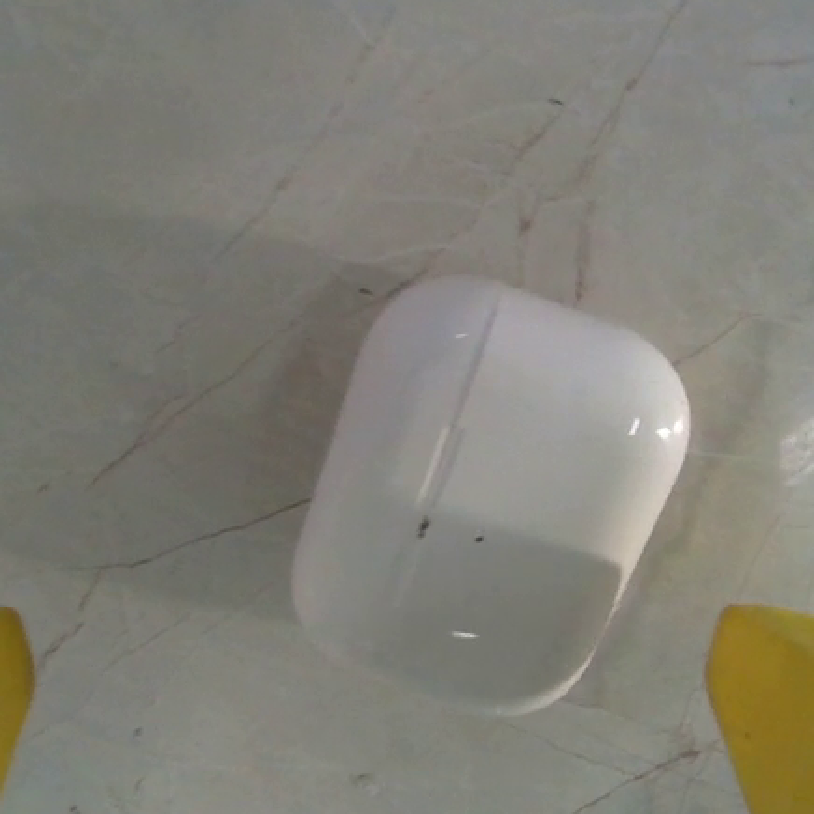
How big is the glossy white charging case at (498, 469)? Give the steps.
Actual size ≈ 5.5 cm
Edge pixels: (417, 690), (559, 304)
Apparent size = √((559 − 417)² + (690 − 304)²) = 411 px
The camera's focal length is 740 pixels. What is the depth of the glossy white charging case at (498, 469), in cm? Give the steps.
Depth = focal length × actual size ÷ apparent size = 740 × 5.5 ÷ 411 = 9.9 cm
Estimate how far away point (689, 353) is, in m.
0.10
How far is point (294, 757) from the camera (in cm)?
13.1
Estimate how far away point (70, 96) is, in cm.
11.0
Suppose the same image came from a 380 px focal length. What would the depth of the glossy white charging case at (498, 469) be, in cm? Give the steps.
Depth = focal length × actual size ÷ apparent size = 380 × 5.5 ÷ 411 = 5.1 cm
